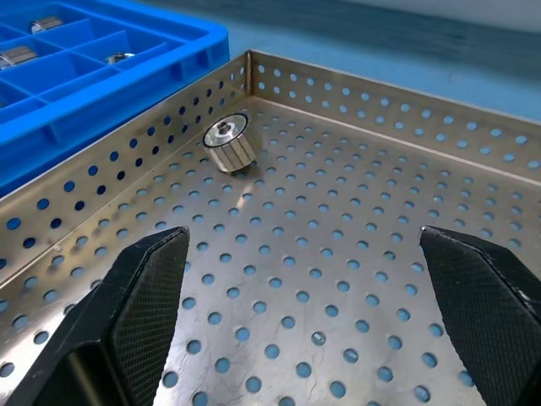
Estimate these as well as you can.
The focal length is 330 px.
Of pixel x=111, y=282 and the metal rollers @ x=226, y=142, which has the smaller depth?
pixel x=111, y=282
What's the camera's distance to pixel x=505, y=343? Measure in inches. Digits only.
2.5
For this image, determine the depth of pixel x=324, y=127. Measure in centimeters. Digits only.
26.9
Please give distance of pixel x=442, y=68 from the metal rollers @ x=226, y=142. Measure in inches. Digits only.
10.5
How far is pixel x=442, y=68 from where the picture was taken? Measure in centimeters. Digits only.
34.5
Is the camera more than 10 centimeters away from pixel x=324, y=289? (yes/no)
Yes.
